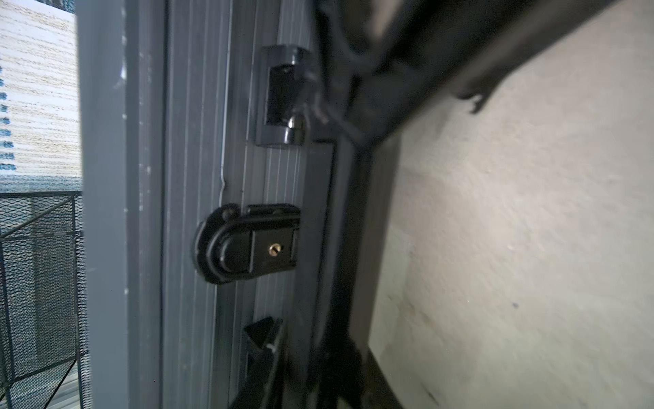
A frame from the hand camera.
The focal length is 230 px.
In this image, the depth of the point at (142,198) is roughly 0.07 meters.
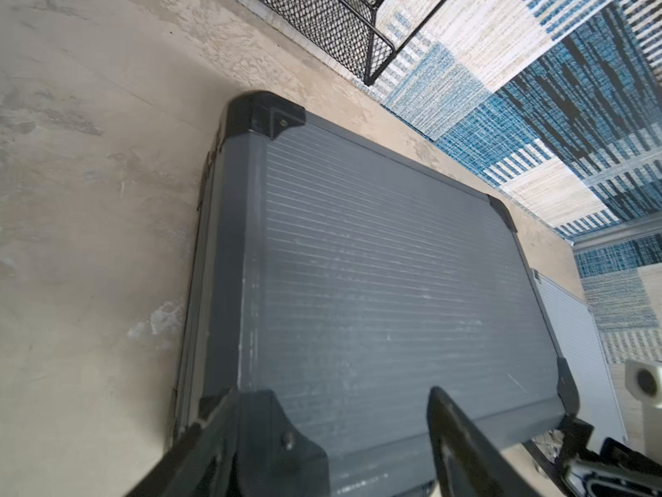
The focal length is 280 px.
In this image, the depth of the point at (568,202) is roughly 0.62 meters.
